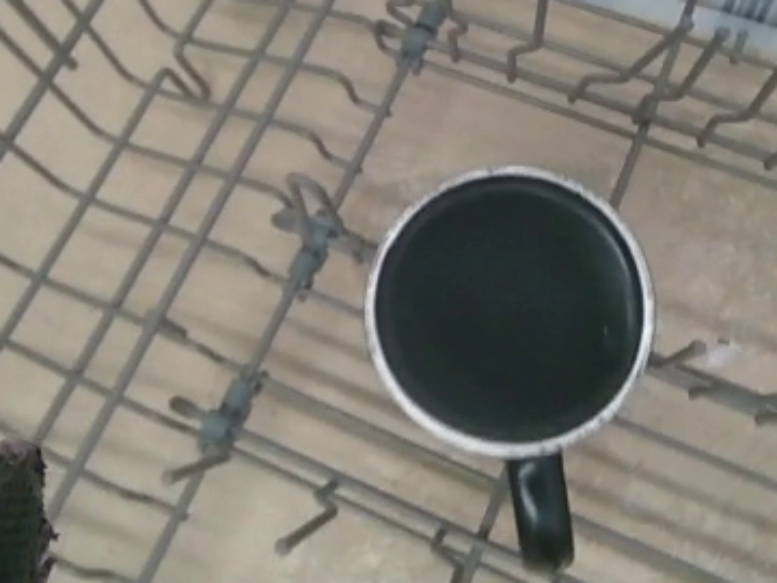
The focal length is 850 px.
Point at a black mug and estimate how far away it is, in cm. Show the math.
Location: (512, 316)
Endpoints: (430, 432), (644, 261)
Apparent size = sqrt((644 - 430)^2 + (432 - 261)^2) = 274 px
Actual size ≈ 7.4 cm
Depth = focal length * actual size / apparent size = 850 * 7.4 / 274 = 23.0 cm
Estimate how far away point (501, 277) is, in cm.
23.6
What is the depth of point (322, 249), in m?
0.353
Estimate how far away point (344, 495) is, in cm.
35.2
